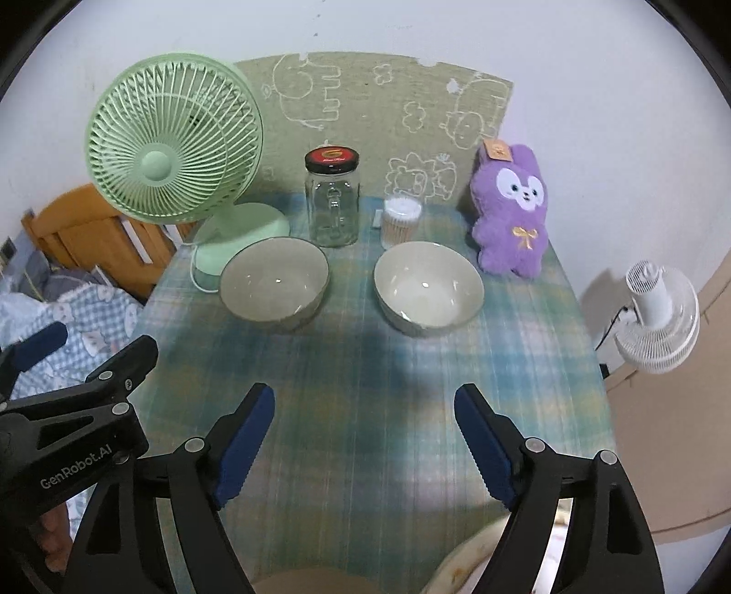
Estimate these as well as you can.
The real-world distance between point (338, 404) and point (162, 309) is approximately 294 mm.
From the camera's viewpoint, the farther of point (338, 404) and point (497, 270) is point (497, 270).
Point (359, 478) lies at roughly 240 mm from the camera.
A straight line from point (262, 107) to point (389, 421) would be 492 mm long.
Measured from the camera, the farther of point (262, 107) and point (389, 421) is point (262, 107).
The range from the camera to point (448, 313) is 333 mm.
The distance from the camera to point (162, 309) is 340 mm.
